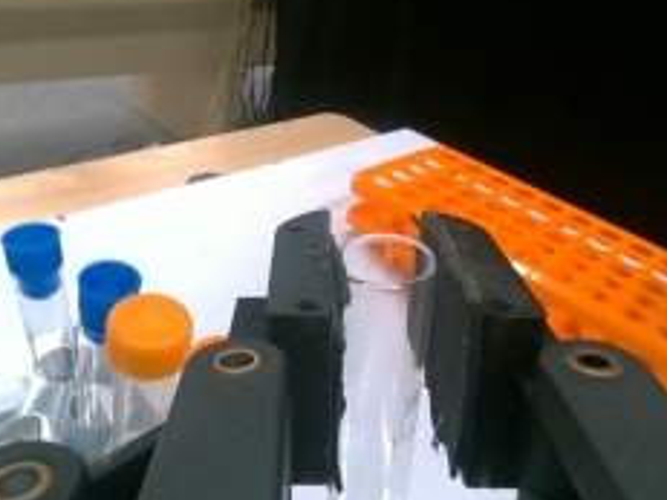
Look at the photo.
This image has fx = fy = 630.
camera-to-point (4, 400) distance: 18.7cm
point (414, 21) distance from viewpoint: 135.8cm
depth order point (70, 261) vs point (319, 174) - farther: Point (319, 174)
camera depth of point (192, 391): 6.7cm
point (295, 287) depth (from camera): 8.6cm
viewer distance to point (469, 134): 132.4cm
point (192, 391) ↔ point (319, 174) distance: 48.4cm
